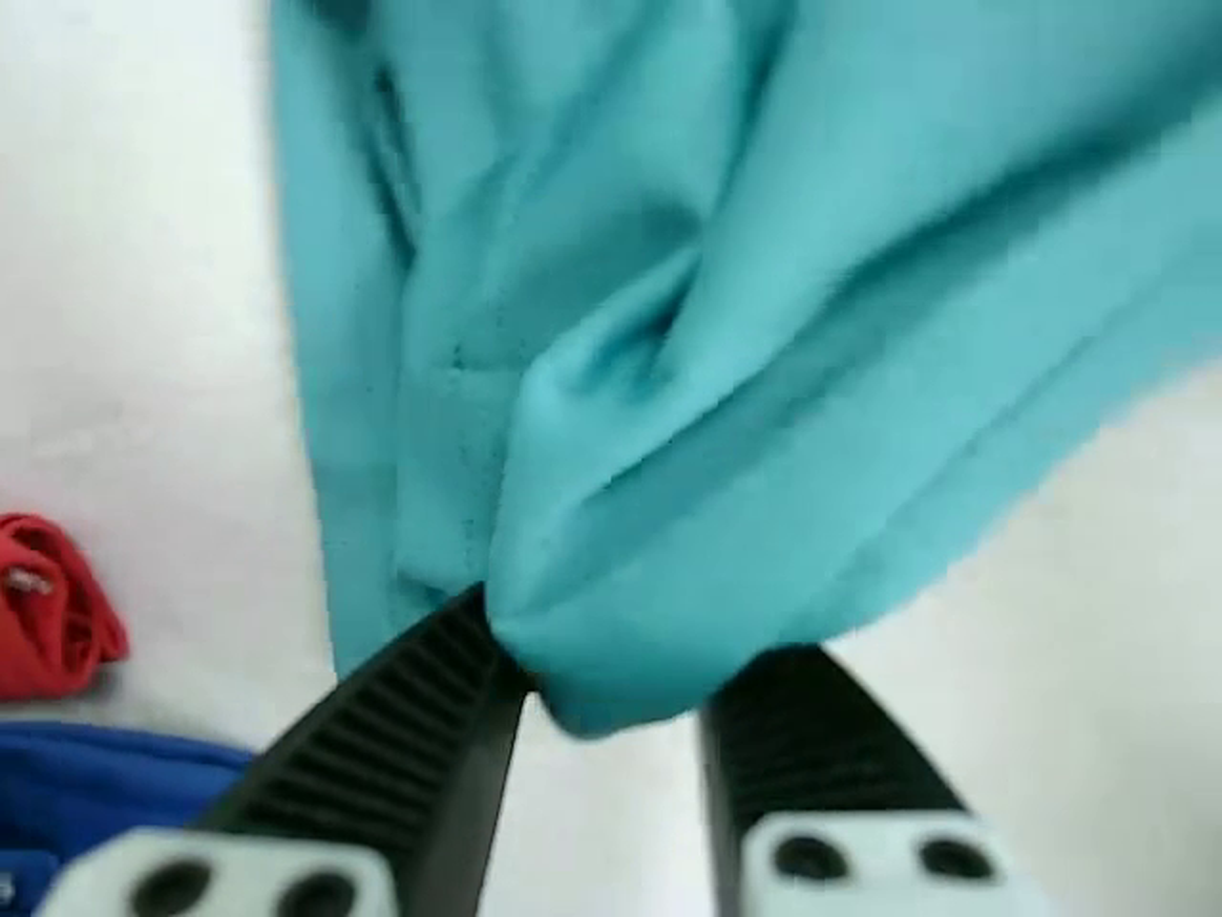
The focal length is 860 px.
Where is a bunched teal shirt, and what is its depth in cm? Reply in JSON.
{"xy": [766, 342], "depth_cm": 12.0}
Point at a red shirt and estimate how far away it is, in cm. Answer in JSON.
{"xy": [46, 612], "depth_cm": 14.1}
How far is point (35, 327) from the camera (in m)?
0.150
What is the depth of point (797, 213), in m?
0.120
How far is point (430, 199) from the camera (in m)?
0.135
